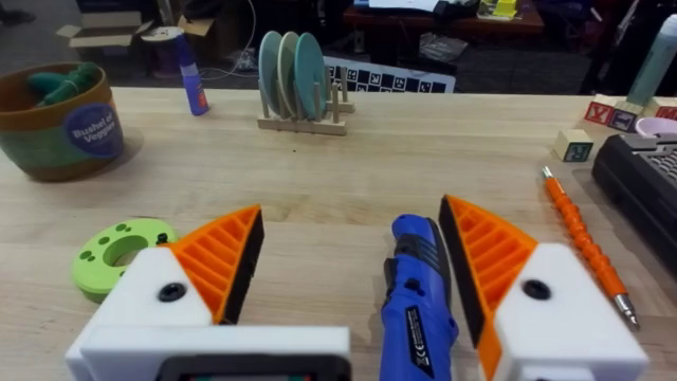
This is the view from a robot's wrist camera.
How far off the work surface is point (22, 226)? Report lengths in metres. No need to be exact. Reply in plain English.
Relative to the work surface, the height of point (22, 226) is 0.00 m.

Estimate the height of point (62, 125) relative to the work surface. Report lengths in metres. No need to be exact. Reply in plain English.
Measured up from the work surface, point (62, 125) is at 0.07 m.

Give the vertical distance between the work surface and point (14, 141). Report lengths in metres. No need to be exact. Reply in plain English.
Point (14, 141) is 0.06 m above the work surface.

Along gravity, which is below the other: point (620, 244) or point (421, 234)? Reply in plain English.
Of point (620, 244) and point (421, 234), point (620, 244) is lower.

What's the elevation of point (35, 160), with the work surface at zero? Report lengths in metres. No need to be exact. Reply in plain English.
Relative to the work surface, the height of point (35, 160) is 0.04 m.

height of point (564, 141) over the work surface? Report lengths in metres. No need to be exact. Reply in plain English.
Relative to the work surface, the height of point (564, 141) is 0.02 m.

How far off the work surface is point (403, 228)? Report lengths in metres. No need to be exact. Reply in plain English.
Point (403, 228) is 0.03 m above the work surface.

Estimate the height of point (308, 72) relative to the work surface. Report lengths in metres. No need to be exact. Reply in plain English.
Point (308, 72) is 0.08 m above the work surface.

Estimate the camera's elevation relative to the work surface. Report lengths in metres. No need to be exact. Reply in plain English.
The lens's height over the work surface is 0.29 m.

